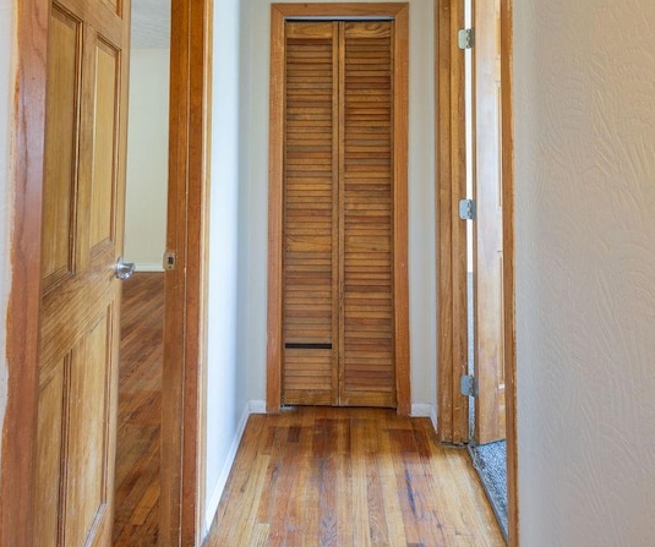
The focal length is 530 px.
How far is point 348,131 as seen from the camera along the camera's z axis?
8.83ft

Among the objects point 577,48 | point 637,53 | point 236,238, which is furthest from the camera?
point 236,238

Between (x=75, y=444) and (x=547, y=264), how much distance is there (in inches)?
42.3

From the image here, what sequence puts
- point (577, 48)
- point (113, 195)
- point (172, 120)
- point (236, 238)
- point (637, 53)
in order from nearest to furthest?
point (637, 53)
point (577, 48)
point (113, 195)
point (172, 120)
point (236, 238)

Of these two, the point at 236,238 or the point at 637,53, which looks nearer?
the point at 637,53

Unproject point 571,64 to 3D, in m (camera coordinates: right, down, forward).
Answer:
(0.43, -0.37, 0.93)

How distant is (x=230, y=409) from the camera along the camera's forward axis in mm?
2218

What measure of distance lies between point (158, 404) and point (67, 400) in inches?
69.2

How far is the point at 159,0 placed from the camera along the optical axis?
4523mm

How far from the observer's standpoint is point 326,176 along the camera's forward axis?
2710 mm

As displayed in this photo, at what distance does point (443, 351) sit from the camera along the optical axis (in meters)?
2.35

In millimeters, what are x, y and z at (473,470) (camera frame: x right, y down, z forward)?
(582, 786, 2117)

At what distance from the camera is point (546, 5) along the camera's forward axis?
3.39ft

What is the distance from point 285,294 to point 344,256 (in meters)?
0.36

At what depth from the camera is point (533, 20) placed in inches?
43.6

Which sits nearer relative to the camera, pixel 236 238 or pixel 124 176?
pixel 124 176

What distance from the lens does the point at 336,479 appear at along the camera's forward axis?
2.06 metres

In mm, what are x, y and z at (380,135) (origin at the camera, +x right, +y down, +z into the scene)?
(269, -706, 2684)

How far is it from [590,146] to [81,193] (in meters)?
0.99

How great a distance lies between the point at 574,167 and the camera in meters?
0.92

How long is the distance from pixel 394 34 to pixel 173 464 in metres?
2.19

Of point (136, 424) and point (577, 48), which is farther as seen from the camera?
point (136, 424)

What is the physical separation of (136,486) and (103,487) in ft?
2.21
